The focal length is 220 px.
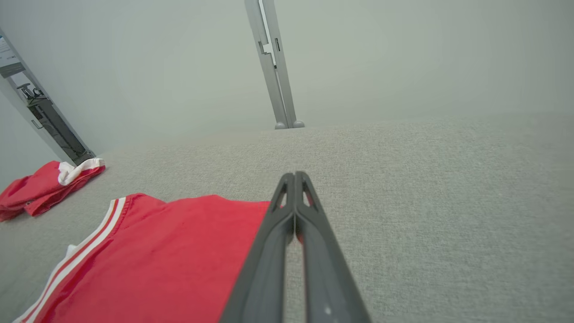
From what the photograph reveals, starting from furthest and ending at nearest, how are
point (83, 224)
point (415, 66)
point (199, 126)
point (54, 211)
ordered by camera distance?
point (199, 126), point (415, 66), point (54, 211), point (83, 224)

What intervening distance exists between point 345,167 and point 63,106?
128.0 centimetres

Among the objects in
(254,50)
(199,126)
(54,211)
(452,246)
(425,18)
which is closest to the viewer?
(452,246)

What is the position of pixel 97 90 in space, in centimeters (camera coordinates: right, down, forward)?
(-75.9, -28.1, 85.5)

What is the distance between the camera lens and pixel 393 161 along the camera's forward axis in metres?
0.281

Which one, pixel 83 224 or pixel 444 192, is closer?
pixel 444 192

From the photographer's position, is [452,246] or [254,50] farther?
[254,50]

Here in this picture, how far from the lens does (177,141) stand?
19.62 inches

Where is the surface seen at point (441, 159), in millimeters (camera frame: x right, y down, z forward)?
(188, -1, 265)

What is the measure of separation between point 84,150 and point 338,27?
126.8cm

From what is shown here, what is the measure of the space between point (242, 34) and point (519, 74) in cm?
77.4

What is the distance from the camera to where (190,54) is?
710 millimetres

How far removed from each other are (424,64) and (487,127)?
36.6 cm

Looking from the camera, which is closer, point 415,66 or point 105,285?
point 105,285

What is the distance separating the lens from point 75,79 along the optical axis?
84.4cm

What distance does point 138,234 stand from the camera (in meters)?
0.226

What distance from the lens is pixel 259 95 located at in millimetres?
748

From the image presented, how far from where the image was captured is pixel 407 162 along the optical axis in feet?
0.900

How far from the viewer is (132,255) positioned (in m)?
0.204

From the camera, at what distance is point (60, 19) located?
71.4 cm

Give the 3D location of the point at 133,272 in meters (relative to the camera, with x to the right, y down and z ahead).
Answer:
(-0.135, 0.099, 0.189)

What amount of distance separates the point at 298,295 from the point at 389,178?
0.534ft

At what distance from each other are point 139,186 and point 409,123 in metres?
0.460
